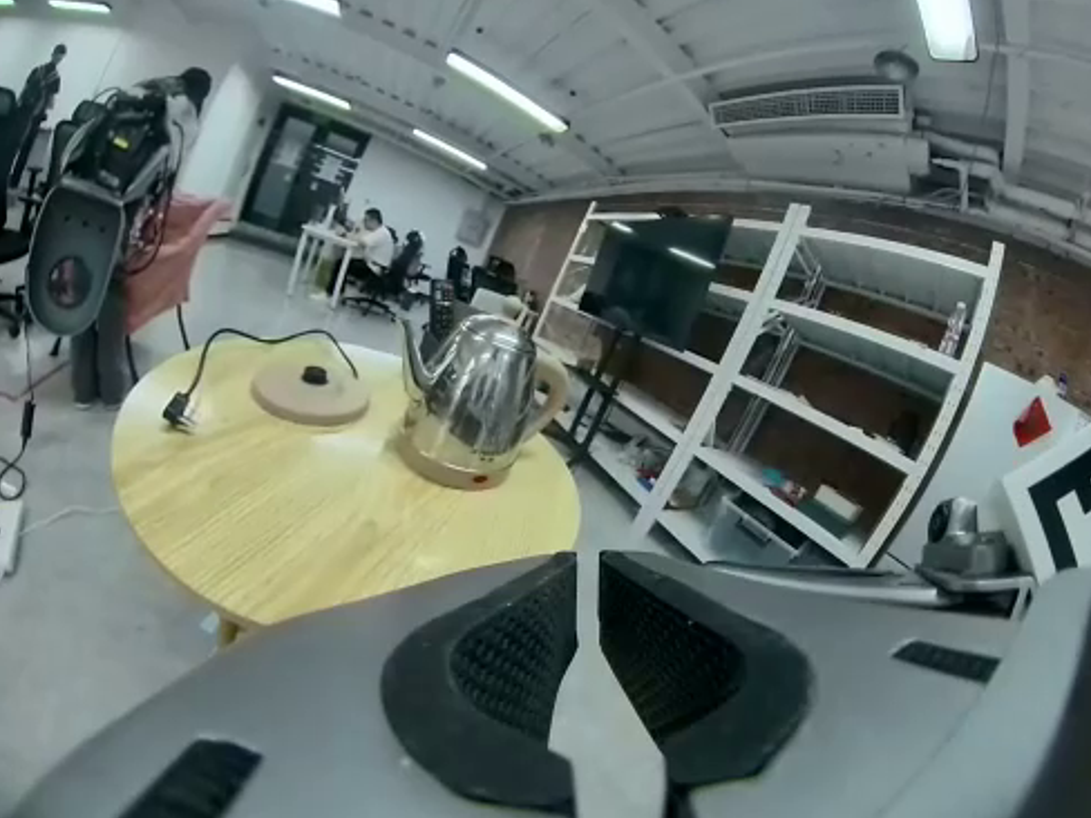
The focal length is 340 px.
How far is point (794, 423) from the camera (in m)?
1.902
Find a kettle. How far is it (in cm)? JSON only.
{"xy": [472, 414], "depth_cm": 36.7}
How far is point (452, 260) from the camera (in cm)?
397.1
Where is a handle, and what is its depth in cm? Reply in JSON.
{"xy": [551, 372], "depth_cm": 45.9}
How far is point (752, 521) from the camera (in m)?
1.373
